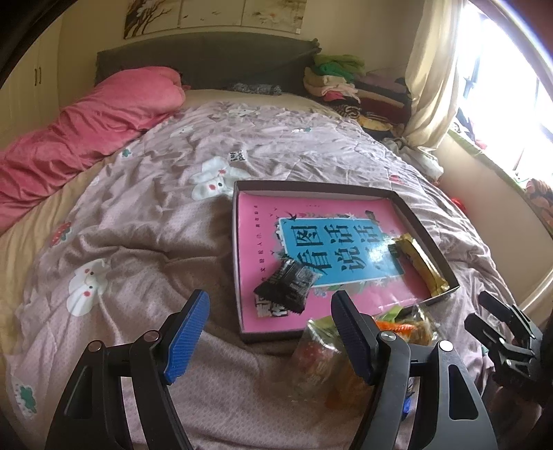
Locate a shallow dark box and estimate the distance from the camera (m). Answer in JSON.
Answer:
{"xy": [397, 223], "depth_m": 0.329}

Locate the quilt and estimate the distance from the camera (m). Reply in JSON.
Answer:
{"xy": [155, 224], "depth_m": 0.226}

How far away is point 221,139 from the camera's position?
492 mm

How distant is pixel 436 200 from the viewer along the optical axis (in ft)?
1.447

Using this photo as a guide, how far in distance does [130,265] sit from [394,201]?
440 millimetres

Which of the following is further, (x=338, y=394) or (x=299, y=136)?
(x=299, y=136)

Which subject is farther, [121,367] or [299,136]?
[299,136]

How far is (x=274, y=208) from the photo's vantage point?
1.031 ft

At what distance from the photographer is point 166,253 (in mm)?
230

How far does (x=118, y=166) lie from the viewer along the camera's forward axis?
1.197ft

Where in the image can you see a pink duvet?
[86, 124]

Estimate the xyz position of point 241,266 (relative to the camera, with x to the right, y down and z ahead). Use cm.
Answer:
(-3.4, 3.3, 23.7)

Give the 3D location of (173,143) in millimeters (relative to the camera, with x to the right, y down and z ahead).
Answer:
(-253, -241, 471)

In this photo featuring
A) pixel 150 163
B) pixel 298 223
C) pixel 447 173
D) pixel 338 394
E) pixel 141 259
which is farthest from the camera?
pixel 447 173

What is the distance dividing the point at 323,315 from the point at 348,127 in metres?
0.909

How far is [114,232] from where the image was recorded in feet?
0.693

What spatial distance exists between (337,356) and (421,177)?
652mm

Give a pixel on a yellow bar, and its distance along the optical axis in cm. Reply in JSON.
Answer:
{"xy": [420, 264], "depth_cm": 24.5}

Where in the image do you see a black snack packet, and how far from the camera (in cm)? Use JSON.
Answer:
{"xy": [288, 288], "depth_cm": 19.5}

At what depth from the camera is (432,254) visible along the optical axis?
268mm

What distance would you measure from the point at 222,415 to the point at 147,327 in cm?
10.1

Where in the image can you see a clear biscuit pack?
[321,359]

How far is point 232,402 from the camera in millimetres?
133
